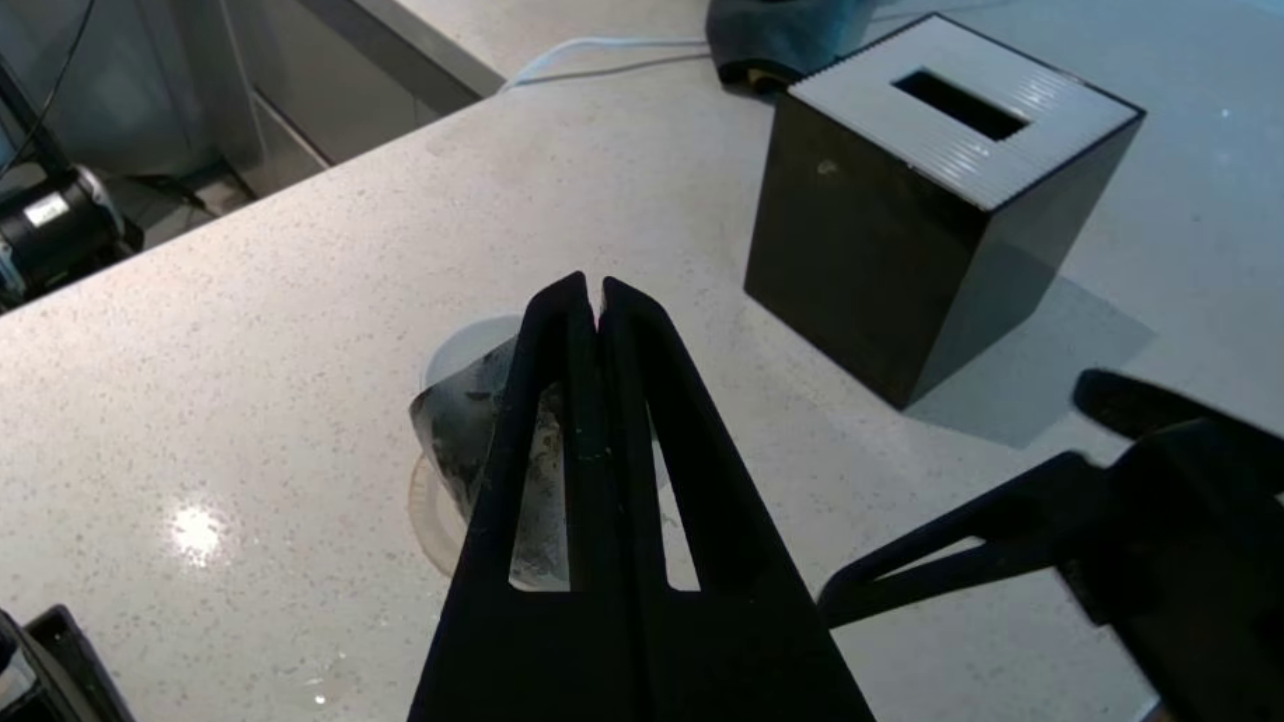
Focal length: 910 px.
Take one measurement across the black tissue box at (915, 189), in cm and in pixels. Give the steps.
True span ≈ 19.6 cm
Opposite edges: (824, 353), (999, 42)
Span in the image = sqrt((999 - 824)^2 + (353 - 42)^2) = 357 px
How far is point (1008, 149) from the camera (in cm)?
44.4
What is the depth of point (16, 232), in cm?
118.5
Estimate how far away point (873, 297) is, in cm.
49.7
